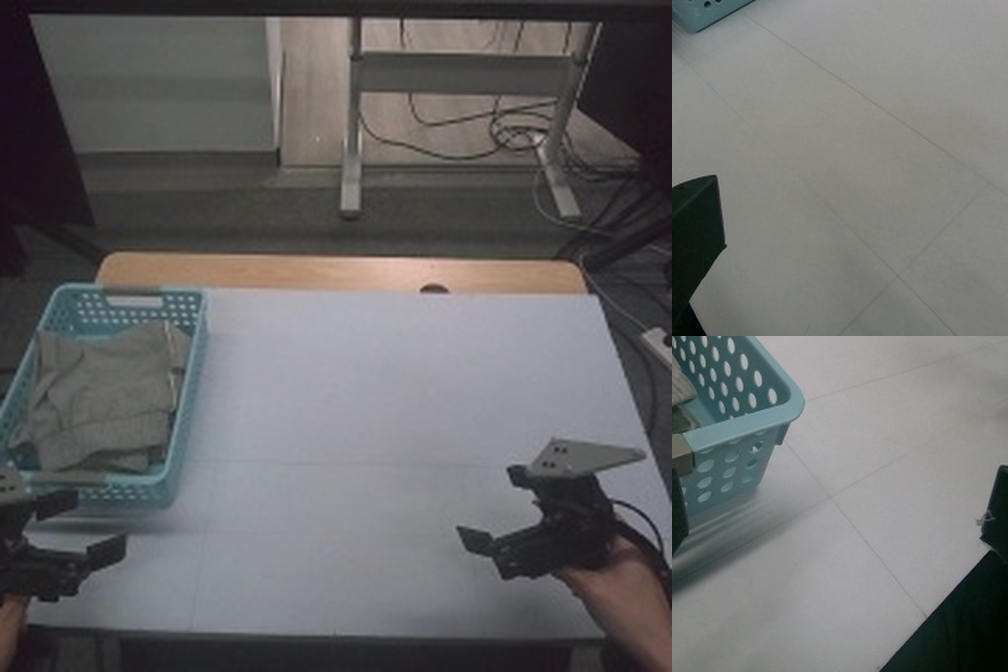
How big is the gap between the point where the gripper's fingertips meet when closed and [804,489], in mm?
120

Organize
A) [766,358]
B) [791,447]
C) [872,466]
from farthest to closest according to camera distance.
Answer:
[872,466], [791,447], [766,358]

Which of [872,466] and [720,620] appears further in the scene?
[872,466]

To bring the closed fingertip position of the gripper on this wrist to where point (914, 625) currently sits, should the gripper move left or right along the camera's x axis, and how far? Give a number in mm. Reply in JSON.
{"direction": "right", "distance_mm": 52}

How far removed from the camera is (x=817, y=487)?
0.230 meters

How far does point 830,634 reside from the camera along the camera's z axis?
17.8 cm

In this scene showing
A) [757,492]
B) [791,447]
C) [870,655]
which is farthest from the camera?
[791,447]

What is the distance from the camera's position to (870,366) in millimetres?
348

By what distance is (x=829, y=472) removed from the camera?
24.3cm

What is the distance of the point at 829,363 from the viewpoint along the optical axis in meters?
0.322

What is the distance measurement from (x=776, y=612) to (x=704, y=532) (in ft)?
0.212

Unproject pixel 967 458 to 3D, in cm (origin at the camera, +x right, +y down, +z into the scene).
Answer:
(13.0, -4.7, 32.1)

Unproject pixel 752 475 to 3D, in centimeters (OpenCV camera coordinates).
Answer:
(-5.5, -1.8, 18.7)

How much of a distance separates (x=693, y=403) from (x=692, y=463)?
0.442ft

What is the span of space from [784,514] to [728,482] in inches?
1.88

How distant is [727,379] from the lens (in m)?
0.189

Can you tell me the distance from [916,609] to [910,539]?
0.173ft

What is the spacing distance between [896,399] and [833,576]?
21.7 cm

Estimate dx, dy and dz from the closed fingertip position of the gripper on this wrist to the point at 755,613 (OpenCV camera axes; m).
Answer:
(-0.044, 0.066, 0.060)

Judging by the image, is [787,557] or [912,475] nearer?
[787,557]

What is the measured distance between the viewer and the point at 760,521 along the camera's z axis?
0.198 meters

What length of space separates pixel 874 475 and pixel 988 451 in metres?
0.159

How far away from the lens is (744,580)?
175mm

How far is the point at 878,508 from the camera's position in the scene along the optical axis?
0.242 meters

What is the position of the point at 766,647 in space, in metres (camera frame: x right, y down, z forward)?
(-0.040, 0.078, 0.161)

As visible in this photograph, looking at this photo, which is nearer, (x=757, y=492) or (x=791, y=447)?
(x=757, y=492)

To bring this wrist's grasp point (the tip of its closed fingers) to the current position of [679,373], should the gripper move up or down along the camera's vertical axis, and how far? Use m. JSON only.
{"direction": "up", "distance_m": 0.080}
